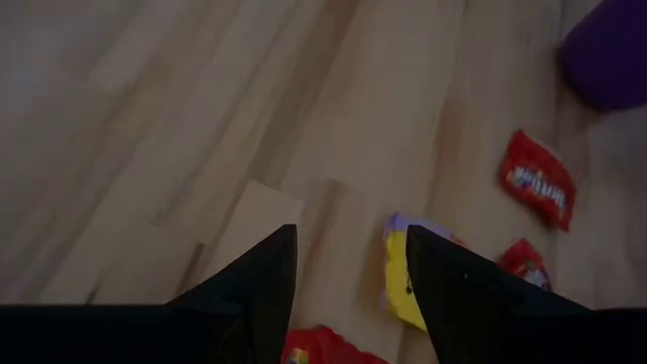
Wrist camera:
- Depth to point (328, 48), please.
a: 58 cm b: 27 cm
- b: 27 cm
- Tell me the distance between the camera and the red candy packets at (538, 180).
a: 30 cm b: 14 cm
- a: 30 cm
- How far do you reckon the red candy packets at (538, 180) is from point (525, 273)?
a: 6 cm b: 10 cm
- b: 10 cm
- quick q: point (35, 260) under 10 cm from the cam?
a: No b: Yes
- a: No
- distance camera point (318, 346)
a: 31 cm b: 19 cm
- b: 19 cm
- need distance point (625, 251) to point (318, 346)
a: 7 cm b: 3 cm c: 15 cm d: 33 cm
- d: 33 cm
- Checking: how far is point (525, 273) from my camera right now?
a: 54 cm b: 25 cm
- b: 25 cm
